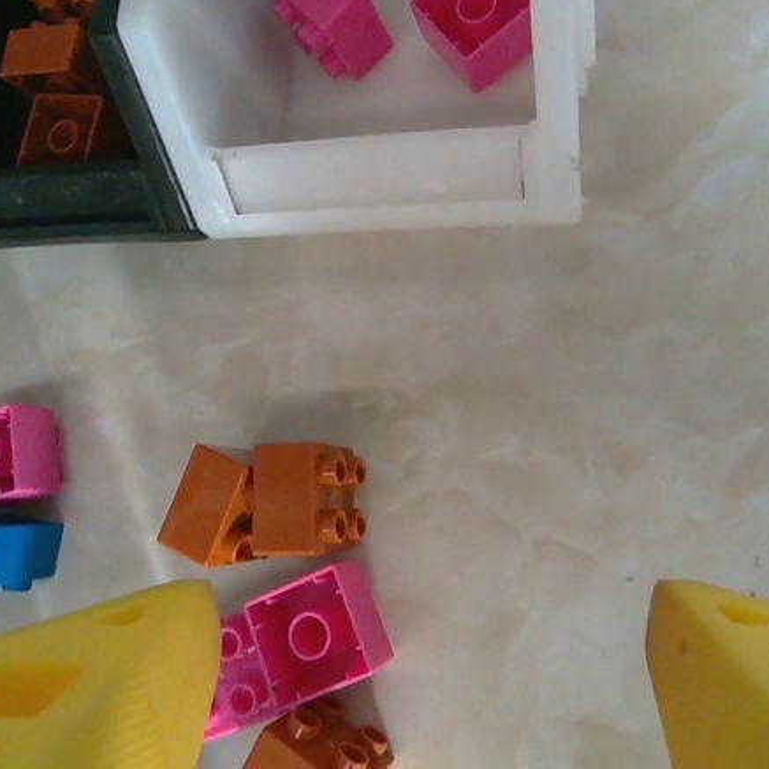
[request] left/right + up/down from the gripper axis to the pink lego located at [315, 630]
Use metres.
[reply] 0.033 metres left, then 0.084 metres down
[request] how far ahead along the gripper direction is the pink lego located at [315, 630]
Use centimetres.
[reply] approx. 7.5 centimetres
